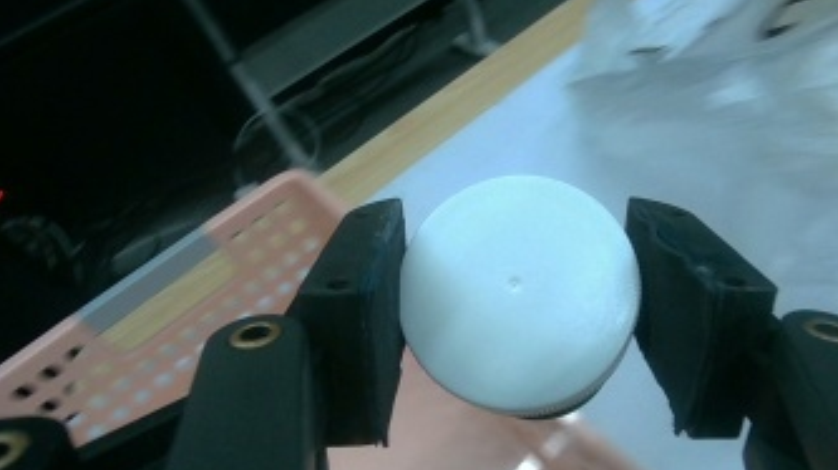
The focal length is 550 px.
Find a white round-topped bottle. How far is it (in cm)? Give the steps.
Pixel: (522, 292)
Opposite edges: (520, 177), (520, 415)
Size in pixels = 415 − 177 = 238 px
Real size ≈ 4.6 cm
Distance from the camera = focal length × real size / size in pixels = 550 × 4.6 / 238 = 10.6 cm
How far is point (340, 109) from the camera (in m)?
1.898
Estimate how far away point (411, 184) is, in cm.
42.0
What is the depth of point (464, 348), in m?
0.096
